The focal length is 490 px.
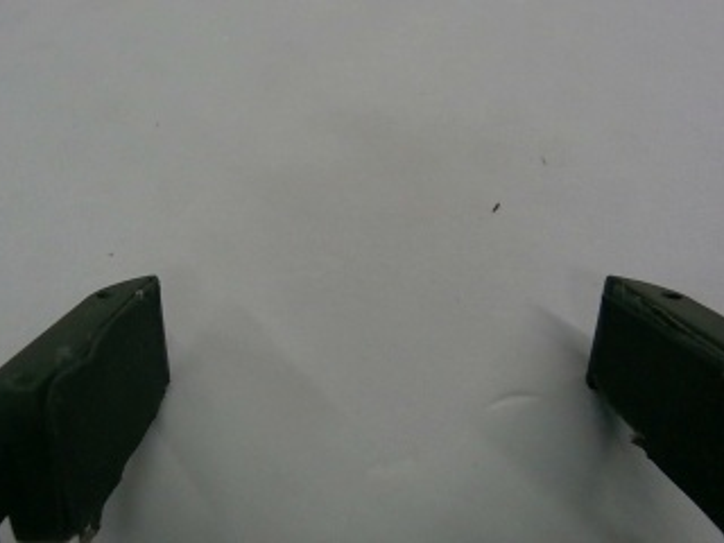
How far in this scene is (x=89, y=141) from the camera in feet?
0.410

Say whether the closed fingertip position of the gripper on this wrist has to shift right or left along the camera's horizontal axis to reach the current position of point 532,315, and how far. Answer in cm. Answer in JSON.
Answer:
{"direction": "right", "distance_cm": 3.4}

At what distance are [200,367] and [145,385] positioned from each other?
21 mm

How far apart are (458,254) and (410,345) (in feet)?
0.081

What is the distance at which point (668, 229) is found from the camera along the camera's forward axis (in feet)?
0.391

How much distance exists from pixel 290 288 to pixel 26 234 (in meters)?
0.065

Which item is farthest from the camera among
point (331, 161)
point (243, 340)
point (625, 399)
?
point (331, 161)

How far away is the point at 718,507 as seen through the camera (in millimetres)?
66

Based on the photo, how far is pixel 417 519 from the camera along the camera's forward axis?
0.289ft

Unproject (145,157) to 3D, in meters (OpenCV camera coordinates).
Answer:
(-0.056, -0.029, 0.123)

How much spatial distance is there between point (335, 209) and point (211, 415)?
2.13 inches

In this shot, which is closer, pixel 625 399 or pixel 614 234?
pixel 625 399

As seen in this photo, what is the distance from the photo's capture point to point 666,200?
12.3cm

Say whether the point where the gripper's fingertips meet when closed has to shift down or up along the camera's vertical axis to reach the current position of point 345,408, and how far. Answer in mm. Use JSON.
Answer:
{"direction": "down", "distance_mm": 20}

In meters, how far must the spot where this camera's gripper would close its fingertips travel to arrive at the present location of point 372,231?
0.016

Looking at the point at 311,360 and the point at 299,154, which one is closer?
the point at 311,360

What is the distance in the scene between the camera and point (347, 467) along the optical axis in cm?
9.2

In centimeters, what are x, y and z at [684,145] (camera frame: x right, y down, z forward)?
(8.3, -3.3, 13.2)

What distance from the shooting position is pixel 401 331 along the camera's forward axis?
0.342 ft

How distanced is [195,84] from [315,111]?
3.6cm

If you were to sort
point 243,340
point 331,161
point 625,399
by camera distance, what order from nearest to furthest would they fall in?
point 625,399 → point 243,340 → point 331,161

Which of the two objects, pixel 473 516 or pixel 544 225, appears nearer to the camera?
pixel 473 516

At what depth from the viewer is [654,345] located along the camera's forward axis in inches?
2.93

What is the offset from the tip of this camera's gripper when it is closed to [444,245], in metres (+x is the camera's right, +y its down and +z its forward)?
(0.017, -0.012, 0.002)

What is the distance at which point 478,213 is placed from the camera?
0.391ft

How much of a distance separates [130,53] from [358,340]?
111 millimetres

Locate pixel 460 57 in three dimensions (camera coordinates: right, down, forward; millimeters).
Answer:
(28, -62, 144)
